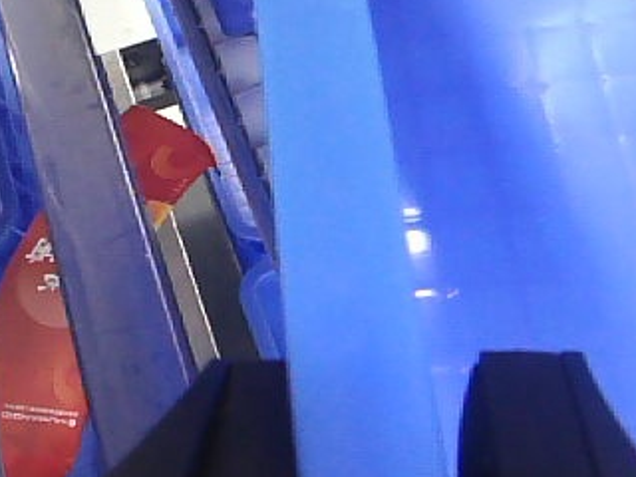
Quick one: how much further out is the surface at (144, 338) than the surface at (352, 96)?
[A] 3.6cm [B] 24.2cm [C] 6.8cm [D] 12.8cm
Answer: B
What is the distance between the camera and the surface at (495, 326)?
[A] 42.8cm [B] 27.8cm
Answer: B
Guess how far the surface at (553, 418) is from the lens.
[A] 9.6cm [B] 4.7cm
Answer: A
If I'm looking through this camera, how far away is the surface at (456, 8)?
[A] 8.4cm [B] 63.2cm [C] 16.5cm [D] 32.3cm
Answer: D
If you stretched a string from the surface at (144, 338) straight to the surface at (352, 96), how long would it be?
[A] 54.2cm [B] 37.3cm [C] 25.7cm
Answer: C
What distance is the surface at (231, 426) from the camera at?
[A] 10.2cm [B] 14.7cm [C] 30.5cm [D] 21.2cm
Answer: A
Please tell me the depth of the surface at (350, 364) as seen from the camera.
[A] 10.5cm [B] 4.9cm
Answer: A
